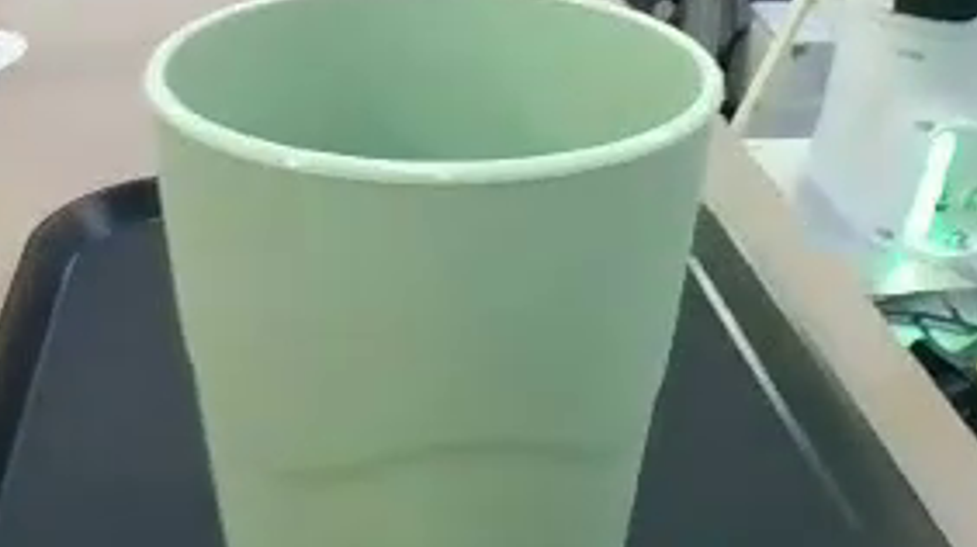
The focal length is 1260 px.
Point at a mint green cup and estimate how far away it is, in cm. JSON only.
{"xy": [431, 427], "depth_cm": 17.0}
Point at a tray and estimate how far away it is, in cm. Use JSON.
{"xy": [60, 465], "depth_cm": 35.1}
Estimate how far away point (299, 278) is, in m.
0.161
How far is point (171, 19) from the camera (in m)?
0.743
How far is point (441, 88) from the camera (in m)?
0.231
